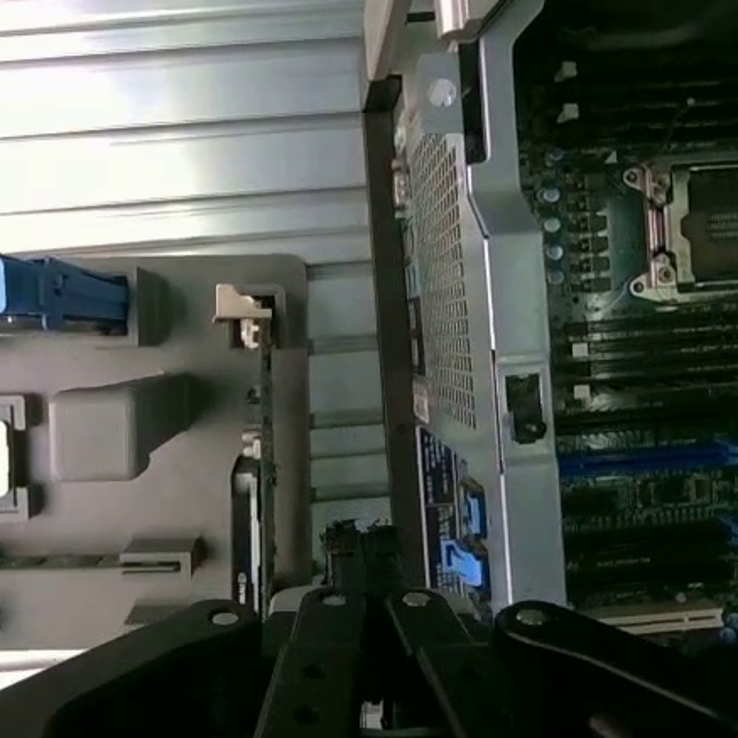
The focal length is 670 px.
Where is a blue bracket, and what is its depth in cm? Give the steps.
Position in the image: (53, 291)
Edges: (55, 330), (59, 261)
Size in pixels = sqrt((59 - 55)^2 + (330 - 261)^2) = 69 px
Physical size ≈ 2.4 cm
Depth = focal length * physical size / size in pixels = 670 * 2.4 / 69 = 23.3 cm
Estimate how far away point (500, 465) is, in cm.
18.9
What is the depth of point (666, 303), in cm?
33.2
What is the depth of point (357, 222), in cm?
35.1
